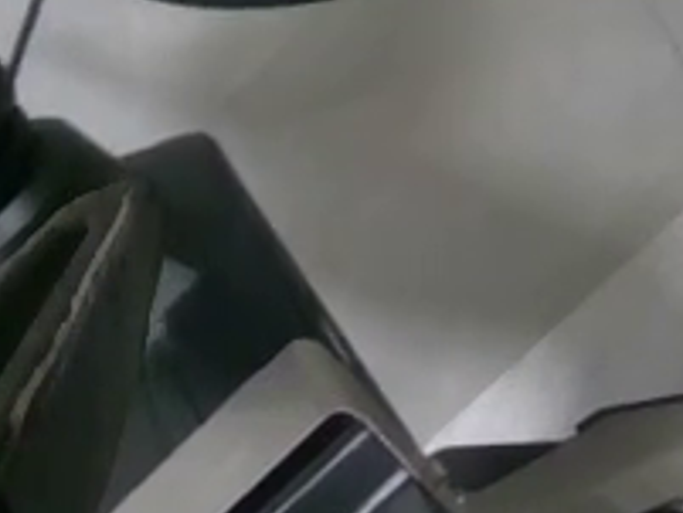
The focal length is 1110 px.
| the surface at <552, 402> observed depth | 97 cm |
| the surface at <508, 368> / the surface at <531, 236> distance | 15 cm |
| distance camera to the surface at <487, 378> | 102 cm |
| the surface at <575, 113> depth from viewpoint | 88 cm |
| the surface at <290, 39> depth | 77 cm |
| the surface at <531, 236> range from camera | 94 cm |
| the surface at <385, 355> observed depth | 98 cm |
